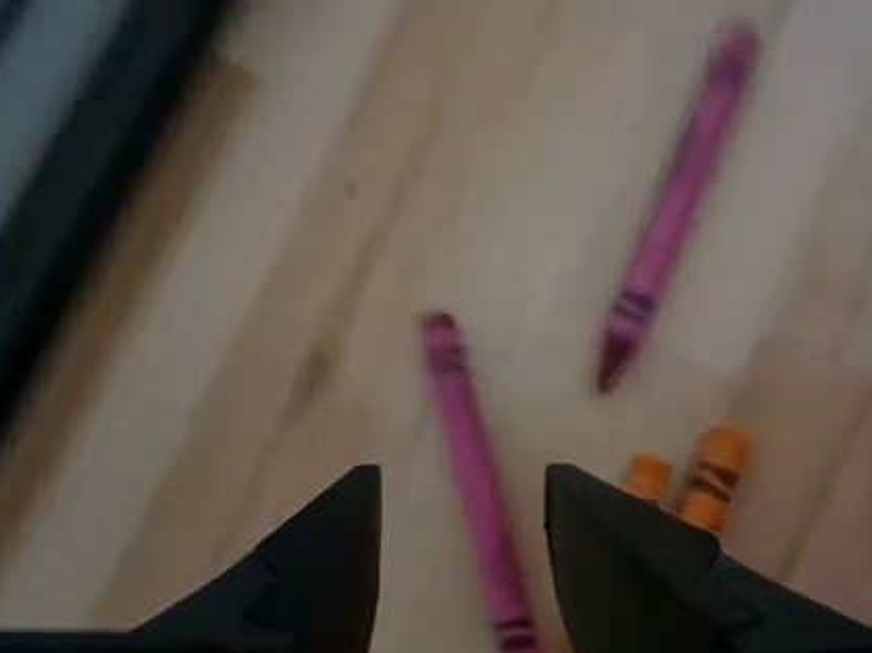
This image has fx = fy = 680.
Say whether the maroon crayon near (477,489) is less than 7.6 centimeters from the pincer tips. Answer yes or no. yes
